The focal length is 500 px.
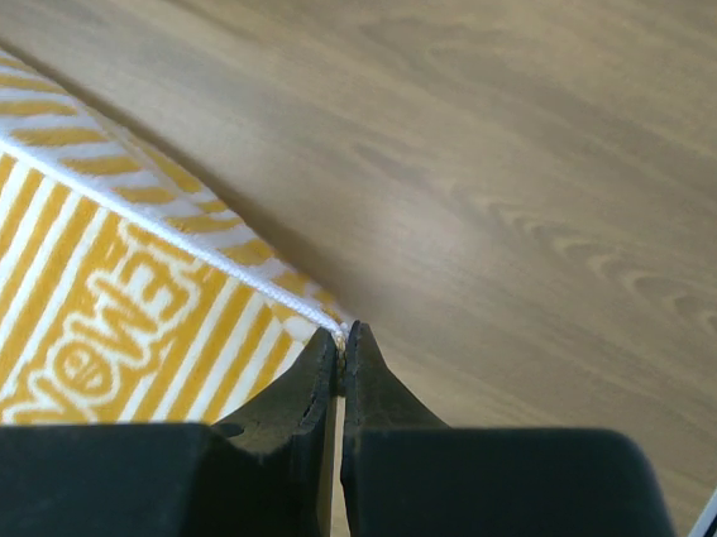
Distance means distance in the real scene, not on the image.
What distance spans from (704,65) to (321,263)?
238 mm

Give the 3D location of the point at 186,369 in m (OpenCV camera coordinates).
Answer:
(-0.092, 0.054, 0.267)

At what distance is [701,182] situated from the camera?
0.275 metres

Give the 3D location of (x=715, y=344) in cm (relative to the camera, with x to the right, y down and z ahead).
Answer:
(20.5, 4.4, 28.2)

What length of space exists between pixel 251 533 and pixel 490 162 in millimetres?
255

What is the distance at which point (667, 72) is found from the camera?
27.1cm

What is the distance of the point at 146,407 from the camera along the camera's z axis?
0.267m

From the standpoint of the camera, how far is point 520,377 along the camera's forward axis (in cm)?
28.2

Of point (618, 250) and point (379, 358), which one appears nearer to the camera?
point (379, 358)

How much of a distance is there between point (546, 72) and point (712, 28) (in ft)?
0.315

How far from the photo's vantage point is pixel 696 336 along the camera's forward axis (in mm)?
282

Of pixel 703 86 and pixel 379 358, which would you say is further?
pixel 703 86

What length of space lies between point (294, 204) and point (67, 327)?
13.8cm

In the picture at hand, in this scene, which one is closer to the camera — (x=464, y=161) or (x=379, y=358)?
(x=379, y=358)

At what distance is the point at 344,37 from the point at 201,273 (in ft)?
0.482

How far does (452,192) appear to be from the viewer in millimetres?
273

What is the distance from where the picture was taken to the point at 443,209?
27.4 cm

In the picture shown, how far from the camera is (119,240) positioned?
26.1 cm

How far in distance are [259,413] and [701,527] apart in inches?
12.98

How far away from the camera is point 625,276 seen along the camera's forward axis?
278mm

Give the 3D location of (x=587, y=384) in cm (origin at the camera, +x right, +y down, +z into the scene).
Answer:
(13.1, 6.6, 28.3)
